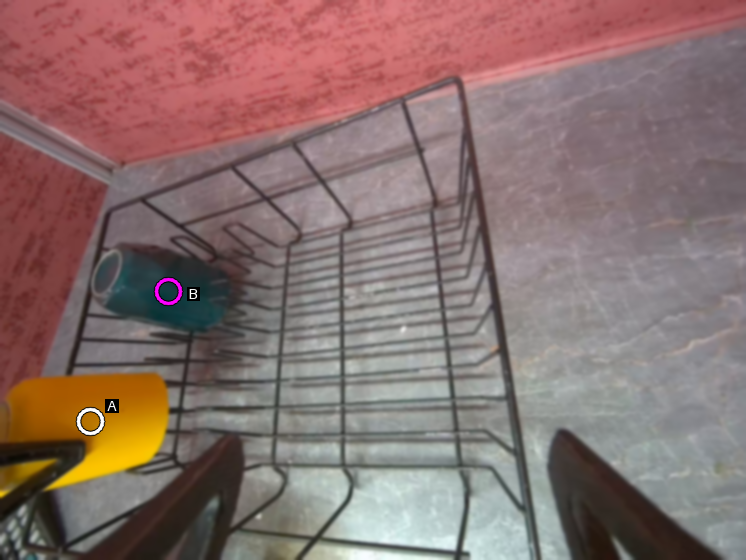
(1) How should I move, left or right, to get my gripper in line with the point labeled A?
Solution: left
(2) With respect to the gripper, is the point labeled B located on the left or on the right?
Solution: left
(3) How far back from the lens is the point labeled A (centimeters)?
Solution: 25.4 cm
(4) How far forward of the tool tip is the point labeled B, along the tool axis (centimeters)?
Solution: 22.7 cm
